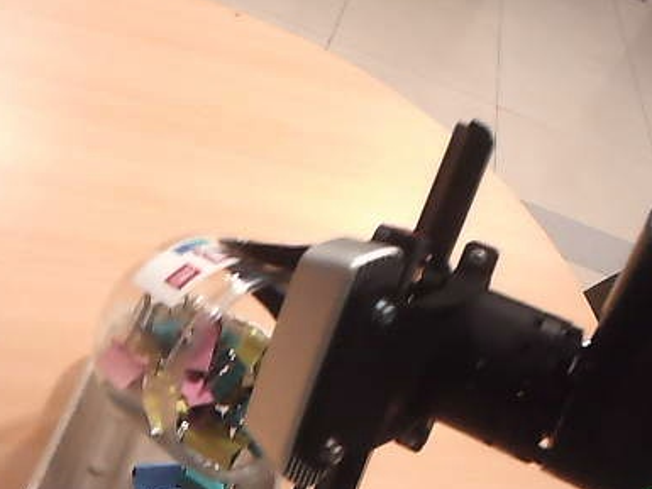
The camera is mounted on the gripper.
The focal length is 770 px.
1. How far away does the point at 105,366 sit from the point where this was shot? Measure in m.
0.329 metres.
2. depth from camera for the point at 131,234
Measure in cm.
55.1 centimetres.
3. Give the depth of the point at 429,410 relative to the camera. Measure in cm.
29.3 centimetres.
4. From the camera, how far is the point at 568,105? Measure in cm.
265.0 centimetres.
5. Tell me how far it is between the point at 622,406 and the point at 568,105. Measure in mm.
2558 millimetres.
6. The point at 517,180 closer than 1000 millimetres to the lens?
No.
